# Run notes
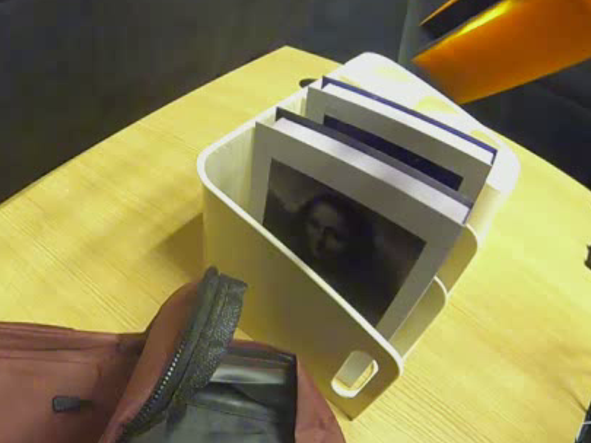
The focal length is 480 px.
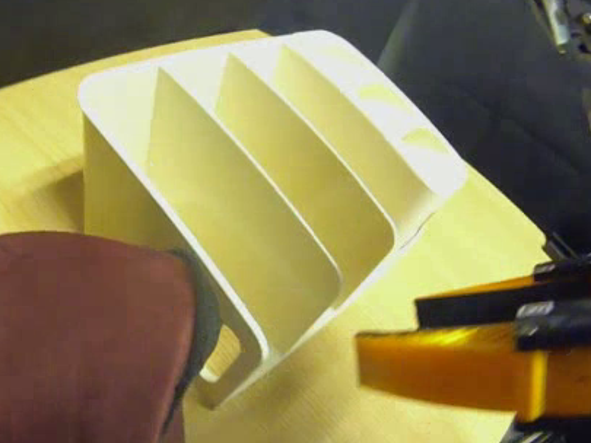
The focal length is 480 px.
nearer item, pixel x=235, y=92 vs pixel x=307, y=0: pixel x=235, y=92
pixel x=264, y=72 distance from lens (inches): 17.3
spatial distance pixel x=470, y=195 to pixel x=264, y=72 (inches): 18.5
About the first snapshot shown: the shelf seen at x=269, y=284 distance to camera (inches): 14.5
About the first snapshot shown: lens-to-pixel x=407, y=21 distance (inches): 50.8
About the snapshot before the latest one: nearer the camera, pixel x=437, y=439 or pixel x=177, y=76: pixel x=437, y=439
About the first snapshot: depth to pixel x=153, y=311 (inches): 17.3
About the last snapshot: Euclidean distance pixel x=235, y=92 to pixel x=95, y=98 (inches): 5.5
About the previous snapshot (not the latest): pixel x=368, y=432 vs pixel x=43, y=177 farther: pixel x=43, y=177
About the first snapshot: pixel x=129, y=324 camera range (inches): 16.6
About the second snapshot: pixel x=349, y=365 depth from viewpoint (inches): 16.7
